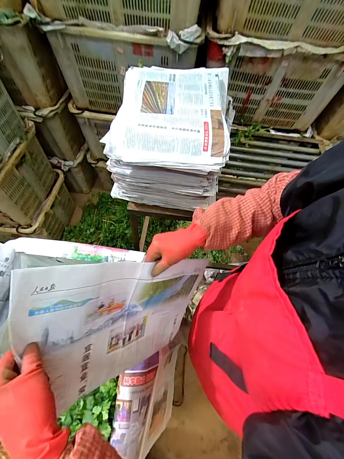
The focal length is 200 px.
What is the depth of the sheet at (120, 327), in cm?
40.1
